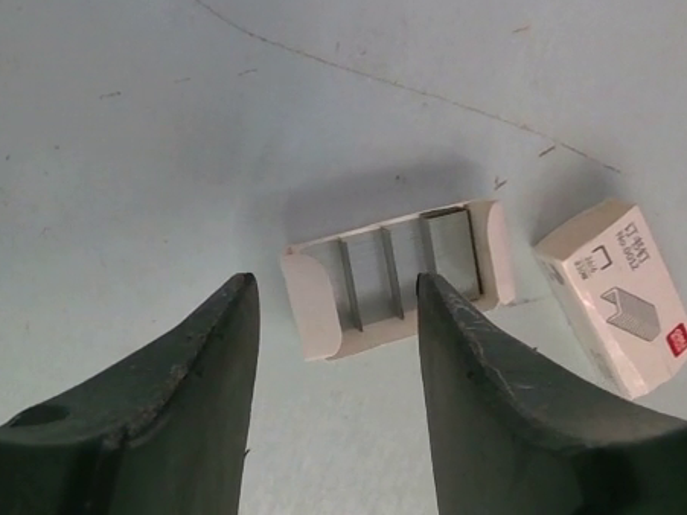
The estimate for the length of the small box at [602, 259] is 6 cm.
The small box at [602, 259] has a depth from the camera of 19 cm.
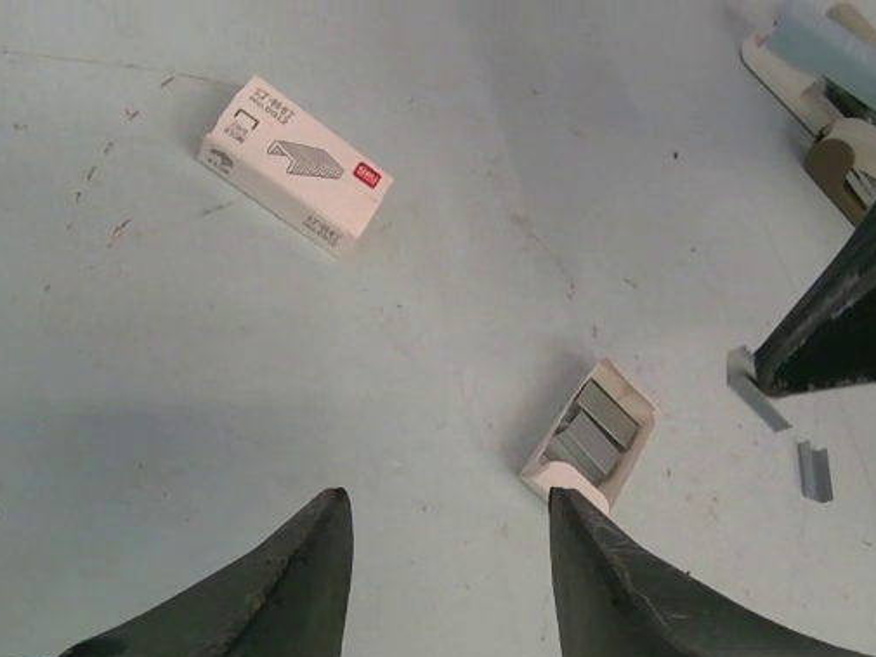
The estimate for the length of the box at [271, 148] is 5 cm.
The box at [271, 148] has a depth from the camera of 23 cm.
